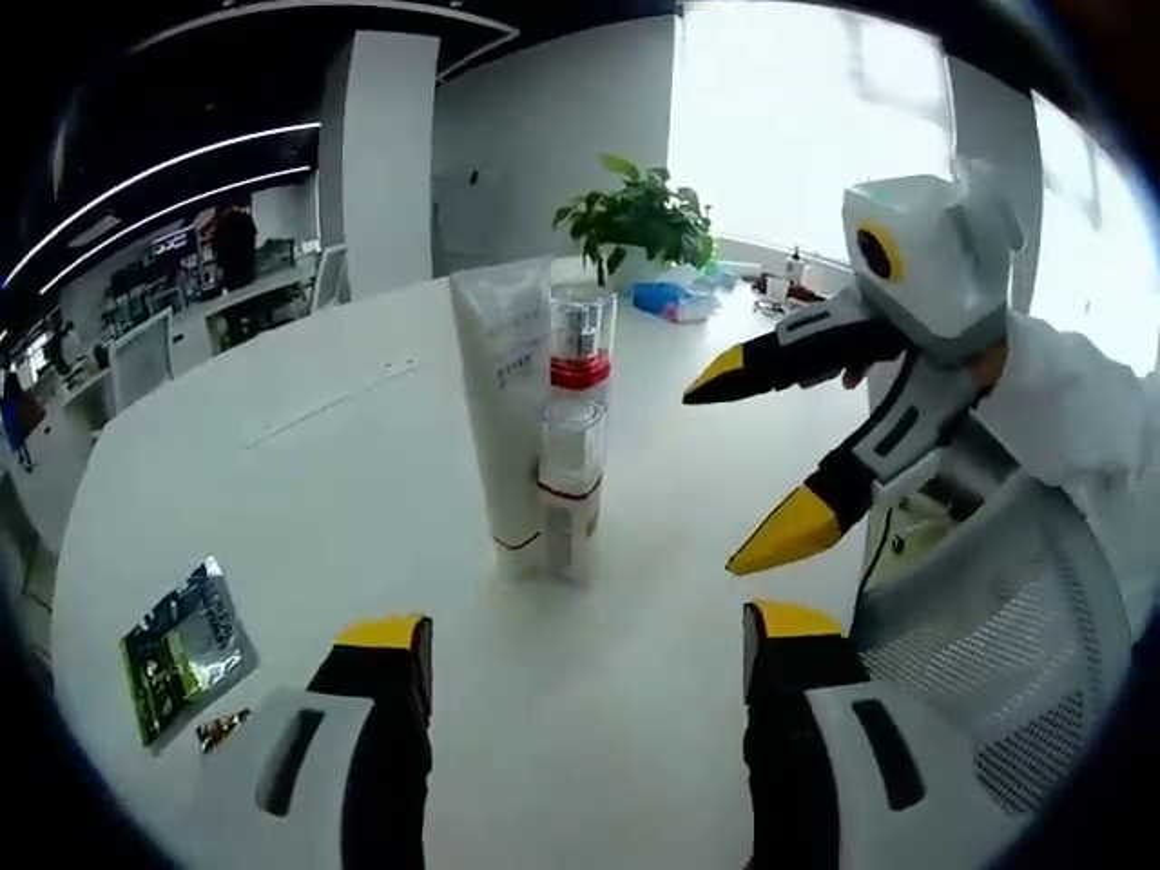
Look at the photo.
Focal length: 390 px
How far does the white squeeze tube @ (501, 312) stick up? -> 0.184 m.
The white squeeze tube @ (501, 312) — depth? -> 0.152 m.
